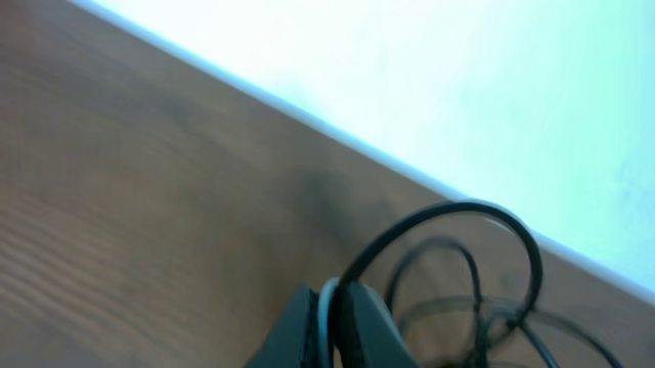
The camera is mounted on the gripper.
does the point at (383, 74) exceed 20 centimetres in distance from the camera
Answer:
yep
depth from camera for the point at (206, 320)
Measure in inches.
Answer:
12 inches
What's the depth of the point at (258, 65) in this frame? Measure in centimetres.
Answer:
44 centimetres
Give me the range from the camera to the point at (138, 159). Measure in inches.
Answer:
15 inches
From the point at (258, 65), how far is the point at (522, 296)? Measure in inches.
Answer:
19 inches
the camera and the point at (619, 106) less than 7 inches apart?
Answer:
nope
